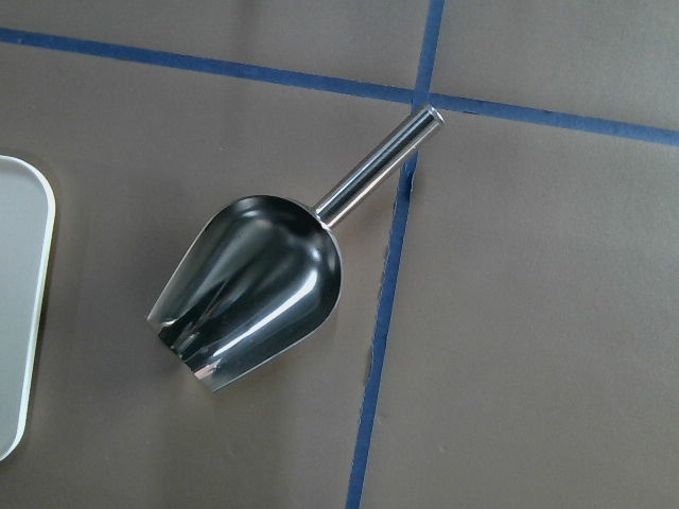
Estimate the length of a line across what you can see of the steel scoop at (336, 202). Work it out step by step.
True span: about 23.4 cm
Opposite edges: (178, 356), (433, 109)
Span in pixels = sqrt((433 - 178)^2 + (356 - 109)^2) = 355 px
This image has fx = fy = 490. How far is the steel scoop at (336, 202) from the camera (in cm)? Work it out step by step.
Depth = focal length * true span / span in pixels = 490 * 23.4 / 355 = 32.3 cm
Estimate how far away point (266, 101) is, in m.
0.348
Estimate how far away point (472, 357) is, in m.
0.352
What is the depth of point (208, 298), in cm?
32.9
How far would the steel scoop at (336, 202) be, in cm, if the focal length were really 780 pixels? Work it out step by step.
Depth = focal length * true span / span in pixels = 780 * 23.4 / 355 = 51.4 cm
